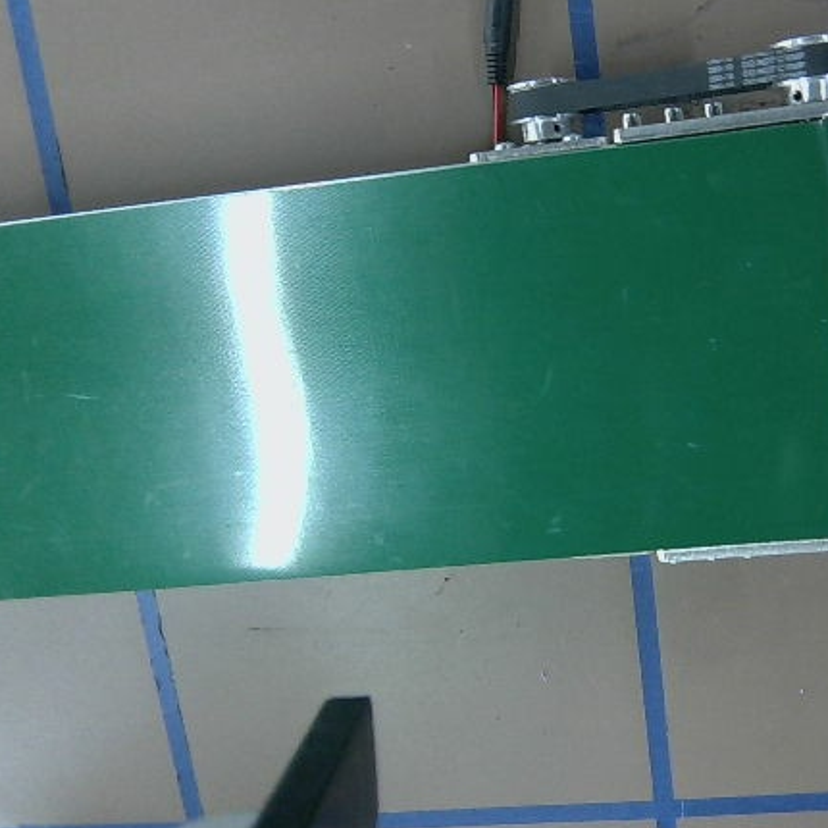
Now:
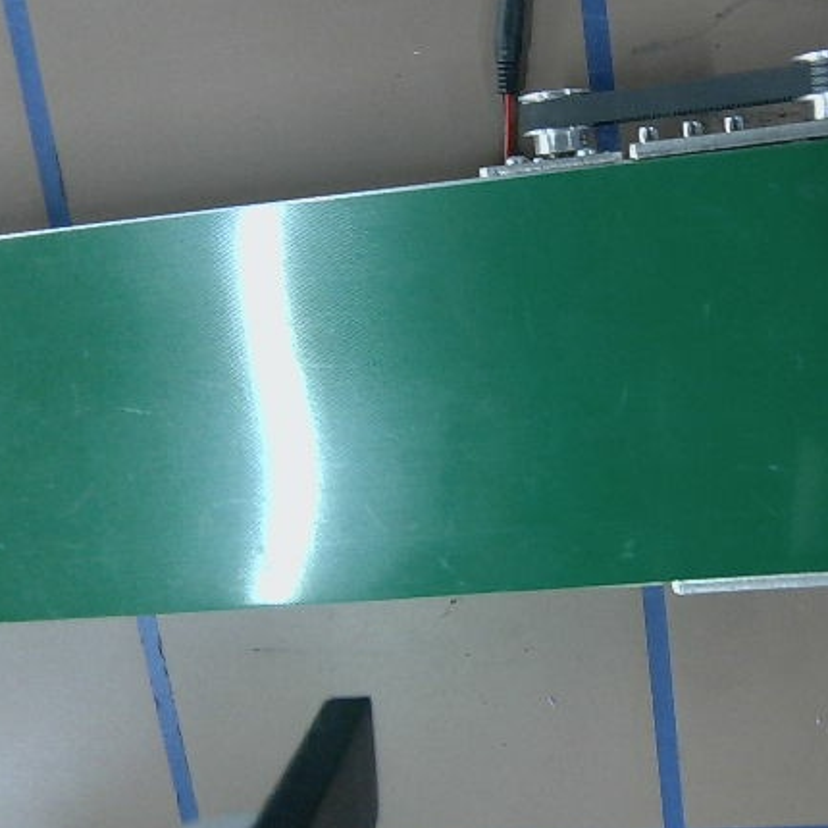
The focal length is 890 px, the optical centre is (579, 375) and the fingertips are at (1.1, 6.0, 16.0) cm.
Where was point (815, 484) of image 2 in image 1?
[794, 454]
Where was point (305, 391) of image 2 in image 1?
[294, 372]
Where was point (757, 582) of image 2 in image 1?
[739, 550]
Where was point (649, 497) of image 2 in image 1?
[635, 468]
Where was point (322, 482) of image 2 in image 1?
[313, 460]
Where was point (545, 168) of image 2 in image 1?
[533, 153]
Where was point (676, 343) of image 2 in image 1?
[660, 320]
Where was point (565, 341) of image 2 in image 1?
[552, 319]
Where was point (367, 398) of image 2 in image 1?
[357, 378]
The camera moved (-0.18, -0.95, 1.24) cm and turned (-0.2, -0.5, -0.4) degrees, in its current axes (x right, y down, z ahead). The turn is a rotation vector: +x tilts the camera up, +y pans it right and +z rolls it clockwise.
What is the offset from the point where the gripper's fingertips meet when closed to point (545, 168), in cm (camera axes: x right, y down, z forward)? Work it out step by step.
Same point in image 1: (533, 153)
Lens distortion: small
With the camera's turn undone = (533, 153) rotated by (0.2, 0.5, 0.4) degrees = (542, 149)
Shift in y = 149 − 168 = -19 px
Pixels from centre = 149 − 375 = -226 px
Depth = (focal length × move down − pixels from centre × move ahead) / shift = (890 × (-0.95) − (-226) × 1.24) / (-19) = (-845.5 − (-280.24)) / (-19) = -565.26 / (-19) = 29.8 cm
Right of the camera = (x − centre x) × depth / focal length = (545 − 579) × 29.8 / 890 = -1.1 cm
Down from the camera = (y − centre y) × depth / focal length = (168 − 375) × 29.8 / 890 = -6.9 cm
Offset = (right, down, depth) − fingertips = (-1.1, -6.9, 29.8) − (1.1, 6.0, 16.0) = (-2.2, -12.9, 13.8) cm
Would closing now pinch that exact spot? no
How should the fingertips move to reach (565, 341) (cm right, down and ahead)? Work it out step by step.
Same point in image 1: (552, 319)
Lens distortion: small
With the camera's turn undone = (552, 319) rotated by (0.2, 0.5, 0.4) degrees = (560, 316)
Shift in y = 316 − 341 = -25 px
Pixels from centre = 316 − 375 = -59 px
Depth = (focal length × move down − pixels from centre × move ahead) / shift = (890 × (-0.95) − (-59) × 1.24) / (-25) = (-845.5 − (-73.16)) / (-25) = -772.34 / (-25) = 30.9 cm
Right of the camera = (x − centre x) × depth / focal length = (565 − 579) × 30.9 / 890 = -0.5 cm
Down from the camera = (y − centre y) × depth / focal length = (341 − 375) × 30.9 / 890 = -1.2 cm
Offset = (right, down, depth) − fingertips = (-0.5, -1.2, 30.9) − (1.1, 6.0, 16.0) = (-1.6, -7.2, 14.9) cm
Would closing now pinch that exact spot? no
